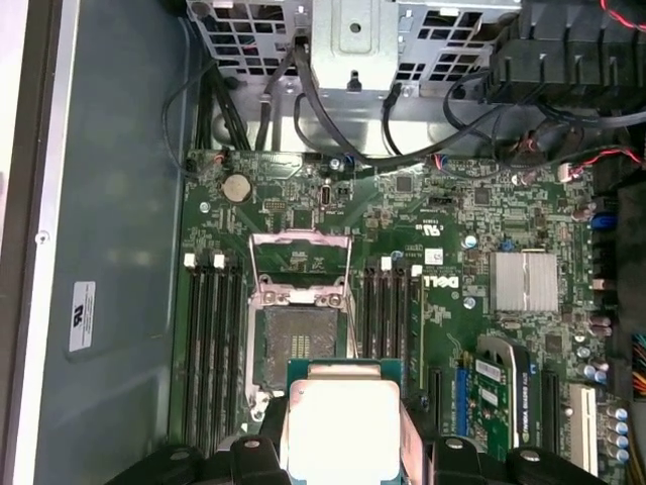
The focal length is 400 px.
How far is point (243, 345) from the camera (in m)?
0.284
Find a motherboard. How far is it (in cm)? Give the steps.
Pixel: (458, 277)
Endpoints: (177, 298), (603, 325)
Apparent size = √((603 - 177)² + (325 - 298)²) = 427 px
Real size ≈ 30.5 cm
Distance = focal length · real size / apparent size = 400 · 30.5 / 427 = 28.6 cm
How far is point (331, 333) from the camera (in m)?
0.284
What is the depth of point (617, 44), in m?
0.229
